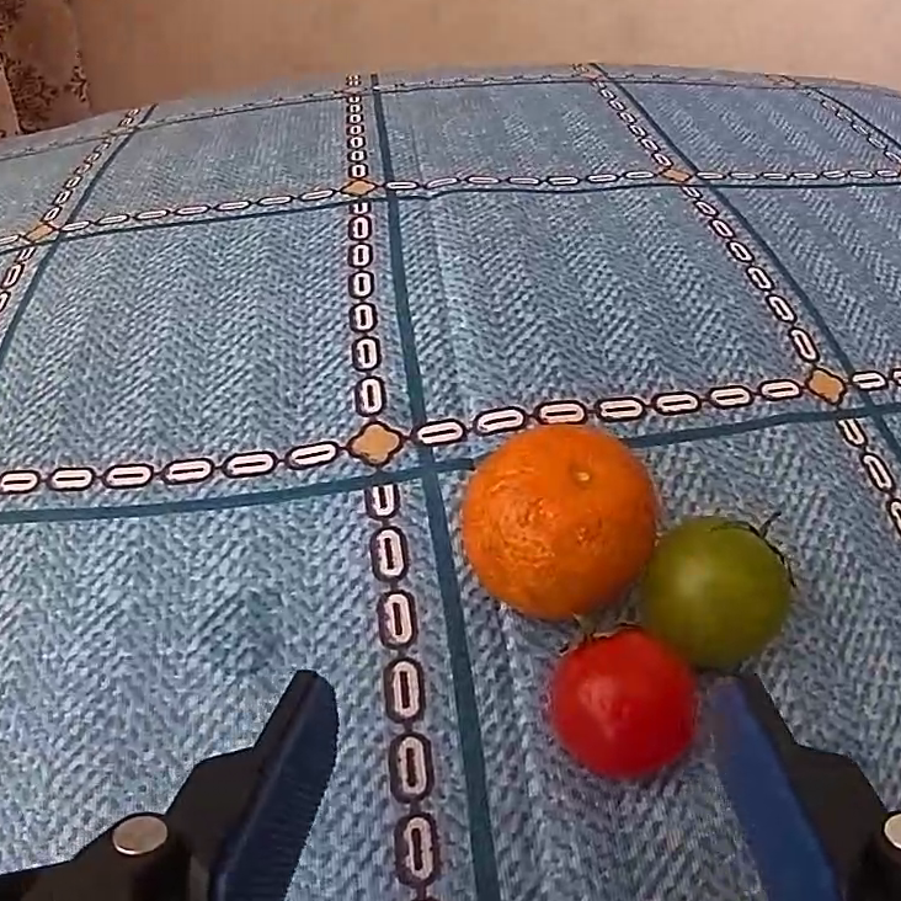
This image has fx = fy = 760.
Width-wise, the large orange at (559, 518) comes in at 3.7 cm.
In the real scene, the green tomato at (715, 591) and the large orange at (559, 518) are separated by 3.2 cm, point to point.
